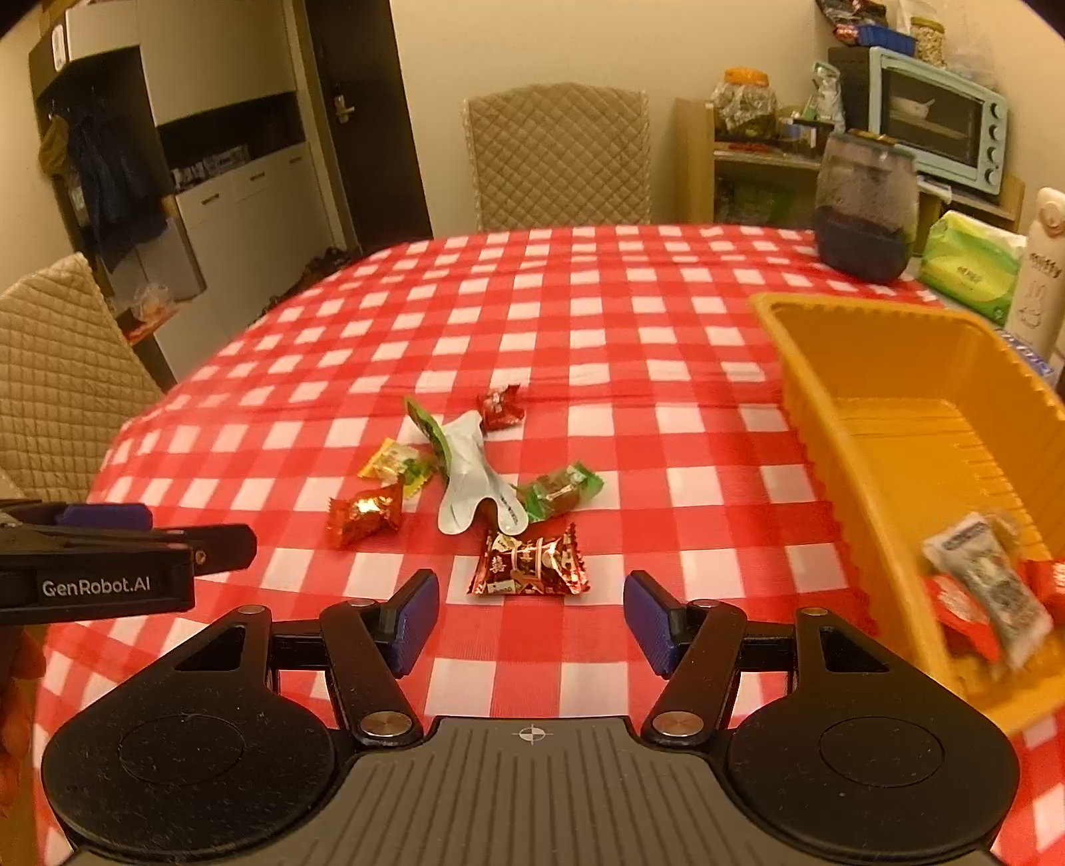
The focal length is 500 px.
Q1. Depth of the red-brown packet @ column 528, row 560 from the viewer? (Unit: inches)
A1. 9 in

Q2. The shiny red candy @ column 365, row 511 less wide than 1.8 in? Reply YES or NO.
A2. YES

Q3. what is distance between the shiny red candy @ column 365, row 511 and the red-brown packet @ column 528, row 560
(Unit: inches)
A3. 4 in

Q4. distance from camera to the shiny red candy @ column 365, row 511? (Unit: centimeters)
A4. 25 cm

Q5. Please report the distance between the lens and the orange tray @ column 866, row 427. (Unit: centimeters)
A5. 27 cm

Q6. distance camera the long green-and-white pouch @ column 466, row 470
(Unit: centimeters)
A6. 25 cm

